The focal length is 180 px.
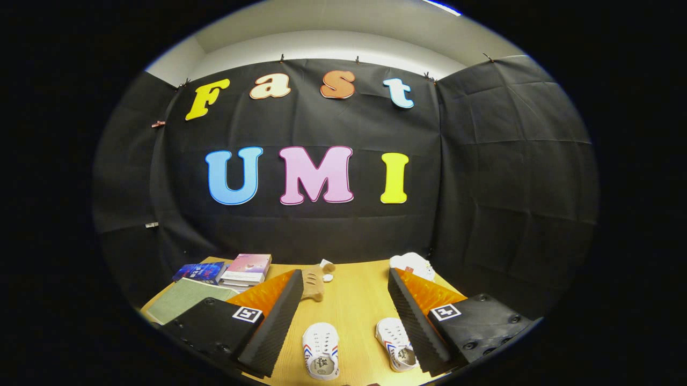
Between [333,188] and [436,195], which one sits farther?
[436,195]

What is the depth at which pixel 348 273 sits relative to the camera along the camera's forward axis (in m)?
0.703

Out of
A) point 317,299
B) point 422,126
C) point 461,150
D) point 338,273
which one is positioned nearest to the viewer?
point 317,299

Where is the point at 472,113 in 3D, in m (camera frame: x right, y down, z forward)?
(0.691, -0.550, 0.680)

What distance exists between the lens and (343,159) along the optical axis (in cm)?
84.6

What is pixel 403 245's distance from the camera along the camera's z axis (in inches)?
38.12

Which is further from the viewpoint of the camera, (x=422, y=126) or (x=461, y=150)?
(x=422, y=126)

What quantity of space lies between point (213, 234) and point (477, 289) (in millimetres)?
1472

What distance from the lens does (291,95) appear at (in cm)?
74.0

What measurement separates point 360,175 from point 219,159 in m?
0.747

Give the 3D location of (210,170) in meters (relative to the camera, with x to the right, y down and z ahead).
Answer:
(-0.718, -0.178, 0.697)

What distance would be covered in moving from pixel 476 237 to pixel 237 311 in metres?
0.993

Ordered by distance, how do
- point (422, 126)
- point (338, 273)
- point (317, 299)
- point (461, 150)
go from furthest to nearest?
point (422, 126)
point (461, 150)
point (338, 273)
point (317, 299)

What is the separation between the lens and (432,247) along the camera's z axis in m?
1.023

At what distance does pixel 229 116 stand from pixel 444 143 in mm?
1266

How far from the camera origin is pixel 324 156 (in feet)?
2.704

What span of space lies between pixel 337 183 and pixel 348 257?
45.1cm

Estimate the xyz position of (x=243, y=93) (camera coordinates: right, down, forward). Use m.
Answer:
(-0.583, -0.683, 0.674)

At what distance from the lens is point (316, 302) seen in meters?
0.486

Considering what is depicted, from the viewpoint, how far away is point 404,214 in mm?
950

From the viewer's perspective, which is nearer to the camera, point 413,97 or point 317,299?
point 317,299

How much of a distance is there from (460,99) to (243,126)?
4.053ft

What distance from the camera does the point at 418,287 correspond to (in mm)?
104
